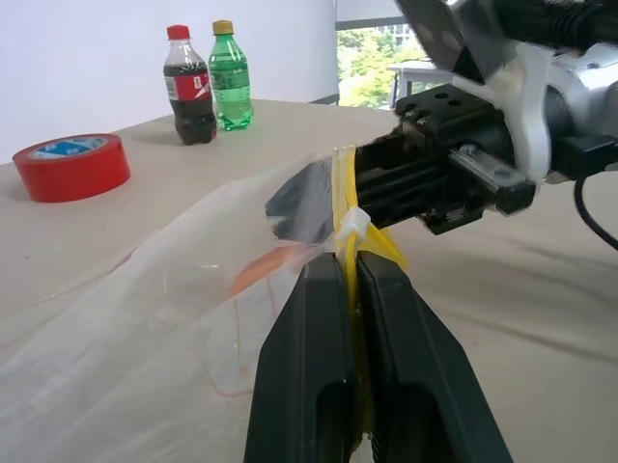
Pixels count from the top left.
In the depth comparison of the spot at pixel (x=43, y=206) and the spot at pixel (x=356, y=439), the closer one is the spot at pixel (x=356, y=439).
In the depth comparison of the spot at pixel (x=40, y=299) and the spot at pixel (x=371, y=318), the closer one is the spot at pixel (x=371, y=318).
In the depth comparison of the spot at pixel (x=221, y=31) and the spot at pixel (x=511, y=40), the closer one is the spot at pixel (x=511, y=40).
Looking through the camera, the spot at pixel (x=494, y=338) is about 20 centimetres away.
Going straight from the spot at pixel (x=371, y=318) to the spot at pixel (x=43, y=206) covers 45 centimetres.
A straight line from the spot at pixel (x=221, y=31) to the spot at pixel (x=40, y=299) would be 43 centimetres long.
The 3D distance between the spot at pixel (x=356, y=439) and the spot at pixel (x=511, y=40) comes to 14 centimetres.
